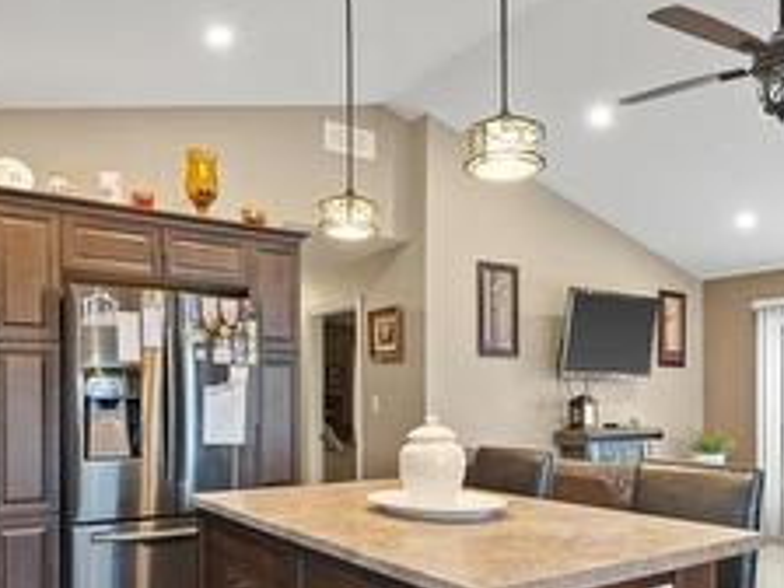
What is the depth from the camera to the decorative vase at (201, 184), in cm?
407.4
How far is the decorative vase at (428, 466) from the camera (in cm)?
214.8
